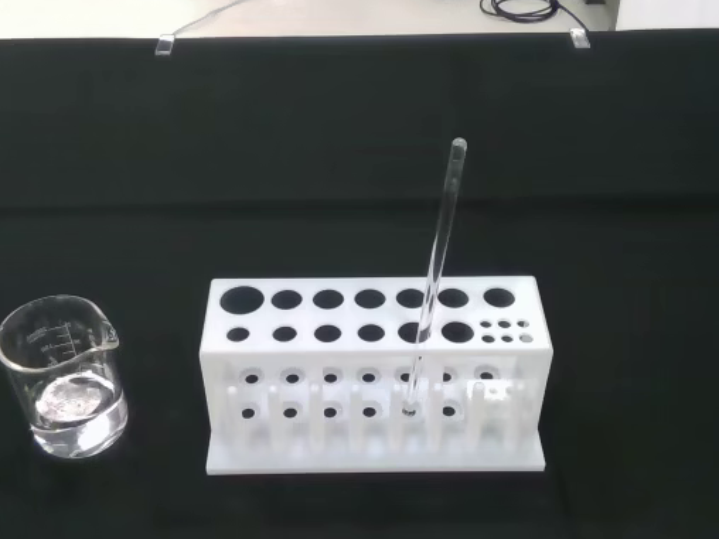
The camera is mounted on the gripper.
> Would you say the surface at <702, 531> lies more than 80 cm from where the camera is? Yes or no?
No.
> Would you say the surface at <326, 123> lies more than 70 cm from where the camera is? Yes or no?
Yes.
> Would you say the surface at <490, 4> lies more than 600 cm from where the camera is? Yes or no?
No.
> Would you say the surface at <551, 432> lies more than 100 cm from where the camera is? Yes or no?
No.
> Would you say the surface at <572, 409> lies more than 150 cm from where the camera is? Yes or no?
No.
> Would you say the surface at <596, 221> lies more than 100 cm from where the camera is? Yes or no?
No.
